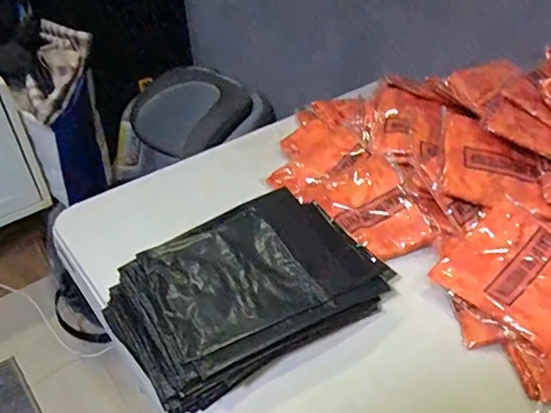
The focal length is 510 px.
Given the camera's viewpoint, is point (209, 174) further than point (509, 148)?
Yes

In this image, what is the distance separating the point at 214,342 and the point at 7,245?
117.4 centimetres

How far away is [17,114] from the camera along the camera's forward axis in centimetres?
118.3

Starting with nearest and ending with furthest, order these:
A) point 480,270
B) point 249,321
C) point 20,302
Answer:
point 249,321, point 480,270, point 20,302

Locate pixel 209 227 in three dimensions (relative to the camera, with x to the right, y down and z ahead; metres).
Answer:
(-0.066, 0.021, 0.518)

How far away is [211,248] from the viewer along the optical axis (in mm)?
496

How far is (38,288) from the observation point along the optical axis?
1.558 meters

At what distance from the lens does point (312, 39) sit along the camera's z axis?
1224 mm

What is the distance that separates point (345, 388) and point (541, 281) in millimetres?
212

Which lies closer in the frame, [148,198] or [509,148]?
[509,148]

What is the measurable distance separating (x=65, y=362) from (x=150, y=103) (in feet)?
2.252

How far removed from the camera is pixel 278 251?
50.0 centimetres

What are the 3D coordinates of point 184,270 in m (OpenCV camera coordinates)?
(-0.083, 0.059, 0.476)

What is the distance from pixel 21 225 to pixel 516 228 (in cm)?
122.7

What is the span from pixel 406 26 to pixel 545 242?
62.3 cm

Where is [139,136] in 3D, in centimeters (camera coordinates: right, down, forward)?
(-36.1, -18.6, 138.0)

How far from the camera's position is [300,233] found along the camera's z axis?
51.5 centimetres

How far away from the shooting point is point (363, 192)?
57.8cm

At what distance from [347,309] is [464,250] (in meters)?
0.144

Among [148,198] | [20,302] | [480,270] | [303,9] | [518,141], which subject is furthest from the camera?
[20,302]

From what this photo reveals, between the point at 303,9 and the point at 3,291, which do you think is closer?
the point at 303,9

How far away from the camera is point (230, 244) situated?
502 millimetres

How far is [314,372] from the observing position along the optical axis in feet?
1.480
